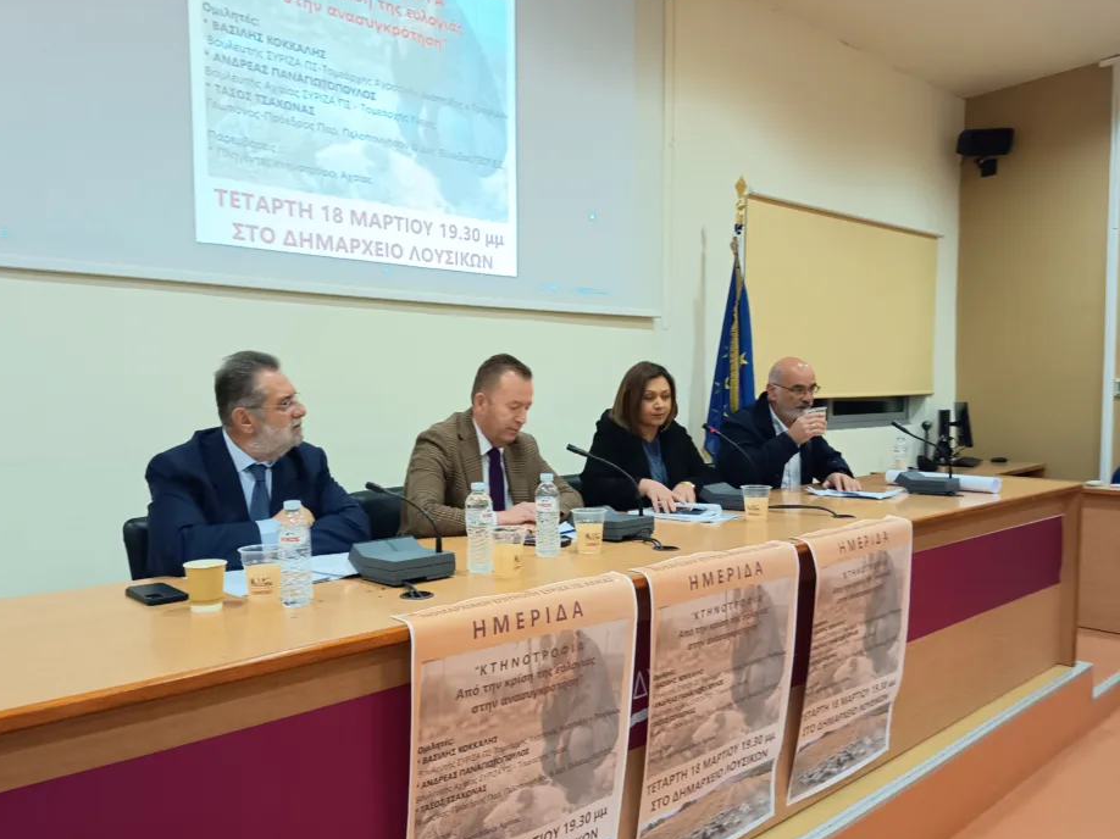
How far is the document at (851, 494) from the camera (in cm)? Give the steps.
Opposite edges: (808, 492), (907, 494)
Physical size: about 38.5 cm
Size in pixels = sqrt((907 - 808)^2 + (494 - 492)^2) = 99 px
Focal length: about 870 px
Distance = focal length * physical size / size in pixels = 870 * 38.5 / 99 = 338.3 cm
